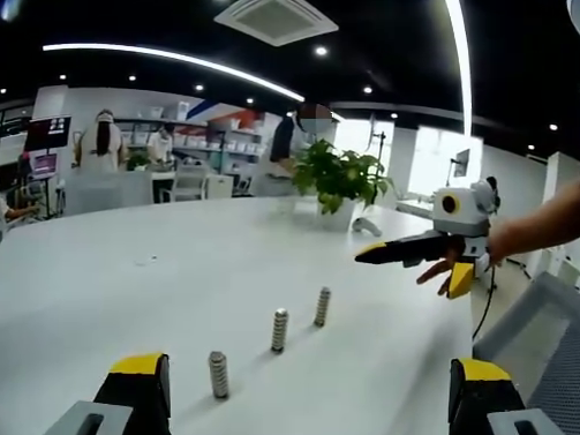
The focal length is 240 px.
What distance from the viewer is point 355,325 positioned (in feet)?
1.033

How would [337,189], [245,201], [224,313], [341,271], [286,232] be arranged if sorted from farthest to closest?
[245,201] → [337,189] → [286,232] → [341,271] → [224,313]

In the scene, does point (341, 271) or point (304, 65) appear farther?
point (304, 65)

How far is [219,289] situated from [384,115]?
5738mm

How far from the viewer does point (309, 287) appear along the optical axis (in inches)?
16.64

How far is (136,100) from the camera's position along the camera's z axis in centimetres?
369.0

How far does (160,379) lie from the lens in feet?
0.229

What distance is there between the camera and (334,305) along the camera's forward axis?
0.369 meters

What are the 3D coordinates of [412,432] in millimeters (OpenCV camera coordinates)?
(107, 193, 135)

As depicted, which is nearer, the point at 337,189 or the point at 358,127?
the point at 337,189

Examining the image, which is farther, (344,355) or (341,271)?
(341,271)

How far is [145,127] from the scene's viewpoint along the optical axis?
395.3cm

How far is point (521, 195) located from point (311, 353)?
547.0 cm

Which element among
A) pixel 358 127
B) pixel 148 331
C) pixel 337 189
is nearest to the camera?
pixel 148 331

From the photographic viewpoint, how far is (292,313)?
0.337 m

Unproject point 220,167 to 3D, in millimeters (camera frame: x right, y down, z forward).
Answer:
(-1295, -938, 4375)

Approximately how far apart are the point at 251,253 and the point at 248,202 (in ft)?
2.433

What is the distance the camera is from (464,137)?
390.1cm

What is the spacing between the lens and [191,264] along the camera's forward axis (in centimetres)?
45.9

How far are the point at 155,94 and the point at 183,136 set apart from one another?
1.168 m

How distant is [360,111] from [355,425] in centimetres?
596.7

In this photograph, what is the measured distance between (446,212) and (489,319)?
2.446 meters

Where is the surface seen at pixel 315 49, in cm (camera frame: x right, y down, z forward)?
(31.4, -274.6, 325.2)
